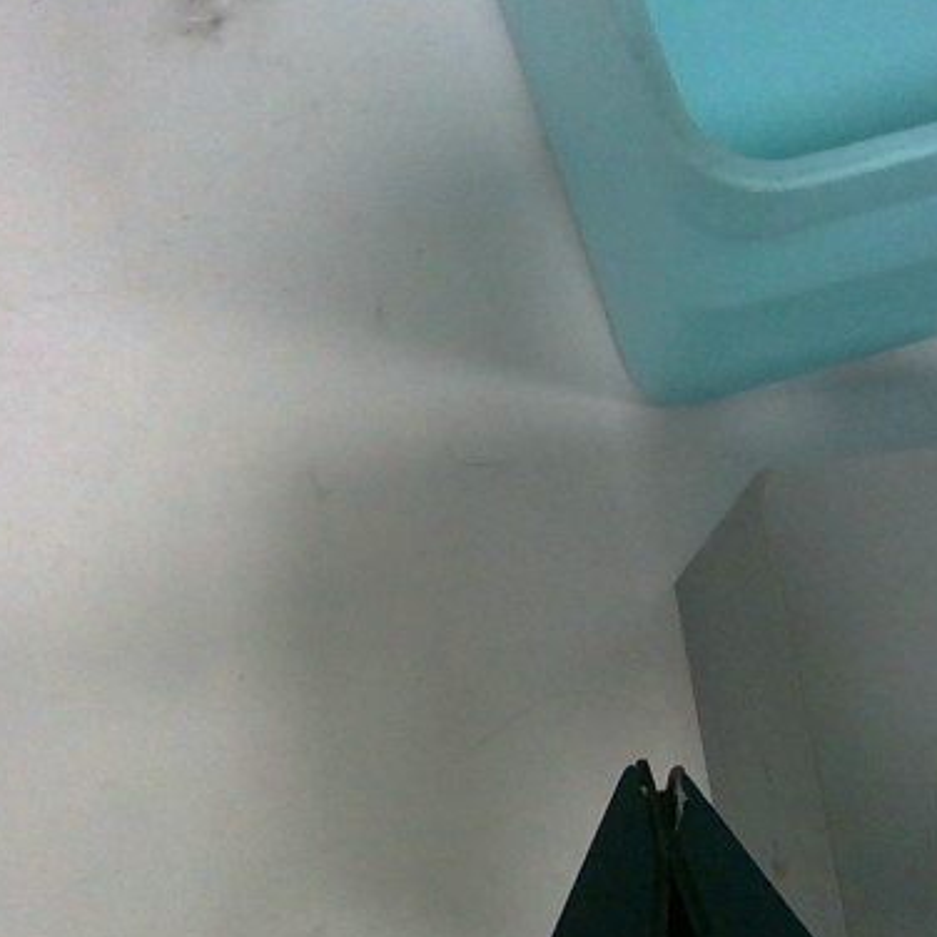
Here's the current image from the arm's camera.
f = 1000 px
The fingertips will meet the light blue plastic box seen at x=831, y=158 after a gripper-frame move of 3 centimetres right, 5 centimetres up and 5 centimetres forward.
